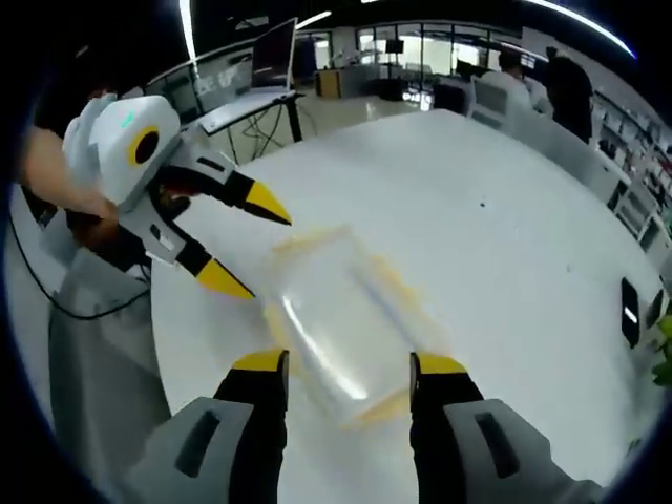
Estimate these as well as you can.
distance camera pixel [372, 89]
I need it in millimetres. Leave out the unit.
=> 3890
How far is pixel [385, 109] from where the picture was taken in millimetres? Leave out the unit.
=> 3152
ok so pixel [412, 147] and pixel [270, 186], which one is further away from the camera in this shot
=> pixel [412, 147]
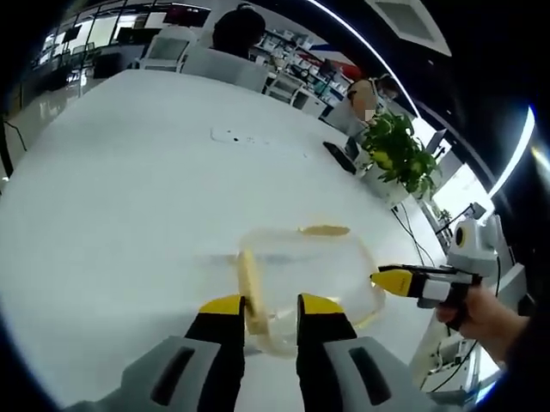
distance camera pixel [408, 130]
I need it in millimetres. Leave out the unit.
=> 475
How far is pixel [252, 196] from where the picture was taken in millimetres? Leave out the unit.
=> 273
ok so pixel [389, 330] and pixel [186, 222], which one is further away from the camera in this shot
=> pixel [389, 330]
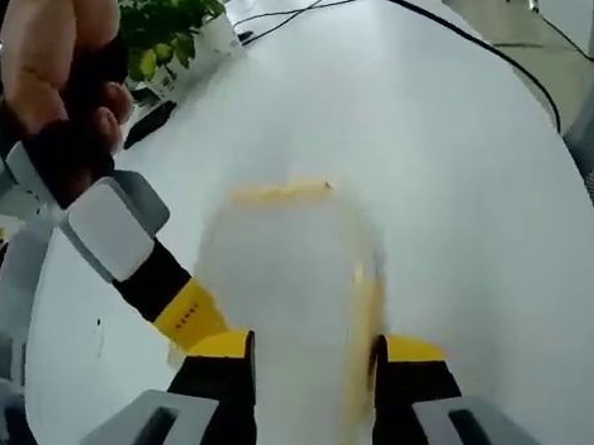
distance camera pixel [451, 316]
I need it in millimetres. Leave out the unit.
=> 149
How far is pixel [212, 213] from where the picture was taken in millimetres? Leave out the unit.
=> 286
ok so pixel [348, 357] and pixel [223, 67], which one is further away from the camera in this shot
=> pixel [223, 67]
